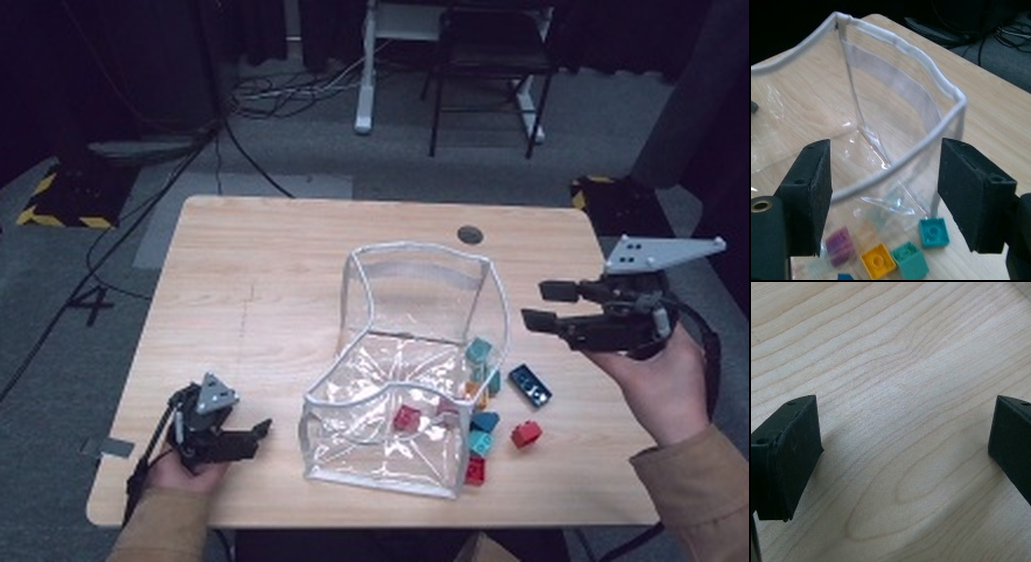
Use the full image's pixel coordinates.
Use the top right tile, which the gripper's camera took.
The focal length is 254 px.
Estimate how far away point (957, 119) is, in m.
0.198
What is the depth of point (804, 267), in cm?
31.3
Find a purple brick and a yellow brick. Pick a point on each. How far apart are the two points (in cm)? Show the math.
Purple brick: pixel (840, 245), depth ≈ 29.7 cm
Yellow brick: pixel (878, 260), depth ≈ 29.8 cm
Gap in the image plane ≈ 4.9 cm
Depth gap = 29.8 − 29.7 = 0.1 cm
Distance = √(gap in the image plane² + depth gap²) = √(4.9² + 0.1²) = 4.9 cm
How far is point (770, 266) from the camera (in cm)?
4.8
